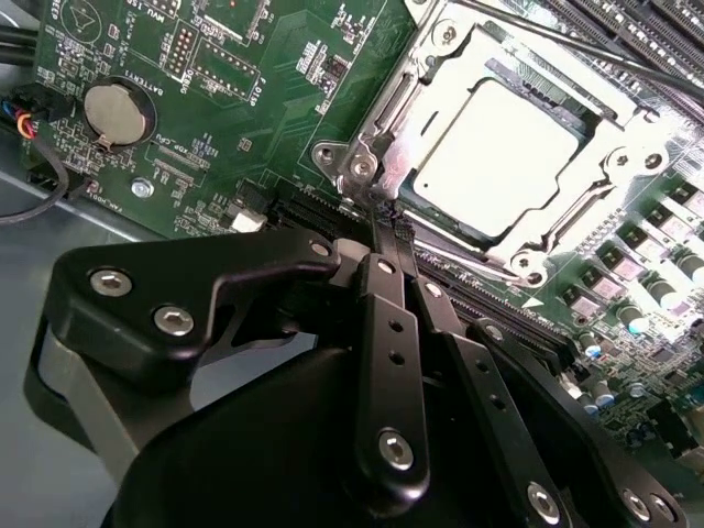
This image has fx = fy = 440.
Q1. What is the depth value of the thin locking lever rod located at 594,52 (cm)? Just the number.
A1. 12.5

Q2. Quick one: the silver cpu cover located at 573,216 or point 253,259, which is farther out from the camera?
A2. silver cpu cover located at 573,216

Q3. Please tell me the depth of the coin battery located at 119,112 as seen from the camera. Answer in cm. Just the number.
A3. 14.0

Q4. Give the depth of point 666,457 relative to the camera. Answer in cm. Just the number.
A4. 20.1

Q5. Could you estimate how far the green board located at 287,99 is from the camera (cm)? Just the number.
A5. 14.1

